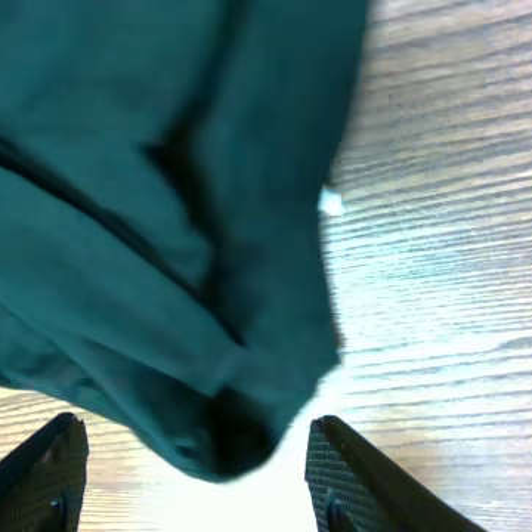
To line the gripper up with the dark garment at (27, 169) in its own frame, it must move 1.9 cm up.
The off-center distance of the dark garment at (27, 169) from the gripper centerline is 7.8 cm to the left.
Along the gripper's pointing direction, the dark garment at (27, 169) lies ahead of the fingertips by 14.6 cm.
